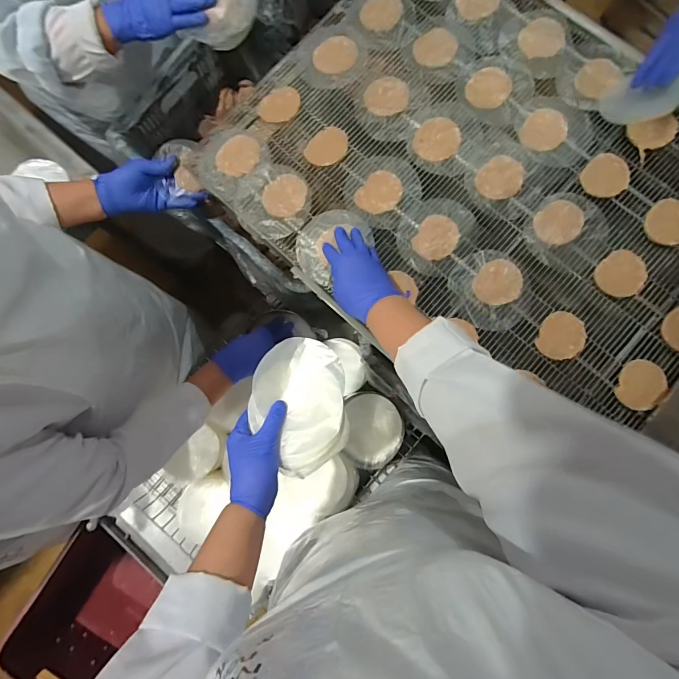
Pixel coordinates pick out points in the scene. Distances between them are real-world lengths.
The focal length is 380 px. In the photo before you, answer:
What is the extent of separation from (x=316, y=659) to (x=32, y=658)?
4.766ft

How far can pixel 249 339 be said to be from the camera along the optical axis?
27.19 inches

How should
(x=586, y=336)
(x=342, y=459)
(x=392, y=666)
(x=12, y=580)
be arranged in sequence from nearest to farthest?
(x=392, y=666), (x=586, y=336), (x=342, y=459), (x=12, y=580)

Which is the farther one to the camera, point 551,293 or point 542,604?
point 551,293

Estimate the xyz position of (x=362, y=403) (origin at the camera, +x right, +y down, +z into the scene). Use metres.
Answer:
(0.044, 0.125, 0.751)

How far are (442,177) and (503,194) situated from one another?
0.096m

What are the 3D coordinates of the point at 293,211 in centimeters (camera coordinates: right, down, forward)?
(-7.3, -20.3, 60.5)

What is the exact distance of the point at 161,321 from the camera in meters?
0.697

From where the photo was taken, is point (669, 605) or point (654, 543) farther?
point (654, 543)

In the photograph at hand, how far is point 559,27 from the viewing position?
61.9 centimetres

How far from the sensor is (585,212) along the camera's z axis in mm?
573

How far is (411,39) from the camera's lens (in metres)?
0.637

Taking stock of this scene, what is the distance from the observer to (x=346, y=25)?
65.1 centimetres

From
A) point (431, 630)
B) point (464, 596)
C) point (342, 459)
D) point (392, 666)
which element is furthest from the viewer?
point (342, 459)

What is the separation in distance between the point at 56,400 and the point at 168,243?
3.610ft

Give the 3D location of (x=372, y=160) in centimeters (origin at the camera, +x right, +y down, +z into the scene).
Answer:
(5.4, -28.9, 61.6)

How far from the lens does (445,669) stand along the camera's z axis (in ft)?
0.541

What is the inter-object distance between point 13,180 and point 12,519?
50.3cm

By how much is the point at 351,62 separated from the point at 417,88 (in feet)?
0.388

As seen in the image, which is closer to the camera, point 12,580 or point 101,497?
point 101,497

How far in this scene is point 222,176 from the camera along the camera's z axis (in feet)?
2.042

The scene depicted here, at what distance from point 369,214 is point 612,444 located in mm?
460

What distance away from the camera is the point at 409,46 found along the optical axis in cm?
63.2
